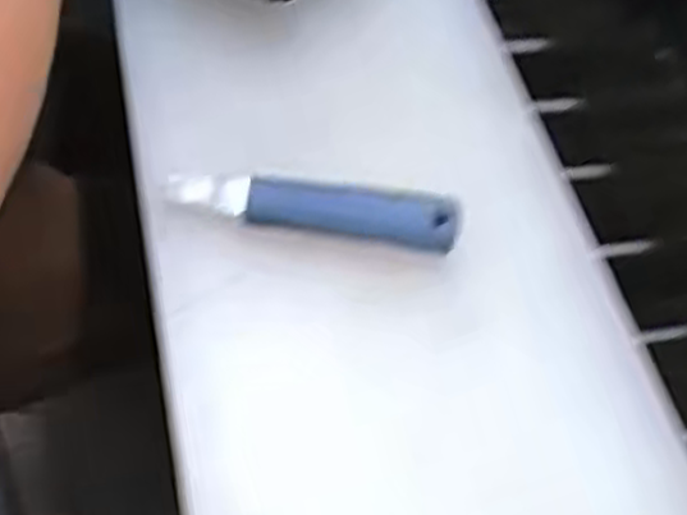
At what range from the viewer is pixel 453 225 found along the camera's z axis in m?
0.539

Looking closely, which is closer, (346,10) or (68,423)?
(346,10)

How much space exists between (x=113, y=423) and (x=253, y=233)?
0.871 metres

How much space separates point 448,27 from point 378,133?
89 mm

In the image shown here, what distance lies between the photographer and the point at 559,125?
707 mm

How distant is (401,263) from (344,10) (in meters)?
0.204

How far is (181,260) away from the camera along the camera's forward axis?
0.536 metres

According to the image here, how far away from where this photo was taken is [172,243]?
536mm

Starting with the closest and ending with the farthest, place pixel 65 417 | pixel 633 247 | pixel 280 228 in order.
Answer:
pixel 280 228 < pixel 633 247 < pixel 65 417

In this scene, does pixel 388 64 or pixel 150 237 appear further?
pixel 388 64

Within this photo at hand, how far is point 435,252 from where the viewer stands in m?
0.545

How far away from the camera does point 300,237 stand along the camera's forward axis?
1.767 feet

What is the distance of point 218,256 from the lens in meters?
0.534

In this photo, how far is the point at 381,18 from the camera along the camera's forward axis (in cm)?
67.8

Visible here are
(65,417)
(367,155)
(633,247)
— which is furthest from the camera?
(65,417)

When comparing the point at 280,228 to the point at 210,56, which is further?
the point at 210,56

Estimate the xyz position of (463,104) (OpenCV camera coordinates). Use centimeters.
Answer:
(8.5, -10.8, 70.8)

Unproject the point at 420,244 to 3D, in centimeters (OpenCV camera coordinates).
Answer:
(4.1, -0.7, 54.3)

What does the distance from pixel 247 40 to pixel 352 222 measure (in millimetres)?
170

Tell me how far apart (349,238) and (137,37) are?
243 mm

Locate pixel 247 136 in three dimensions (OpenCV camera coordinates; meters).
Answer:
(-0.068, -0.087, 0.714)

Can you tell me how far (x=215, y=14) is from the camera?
0.643 metres

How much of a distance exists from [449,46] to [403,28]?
0.117 ft
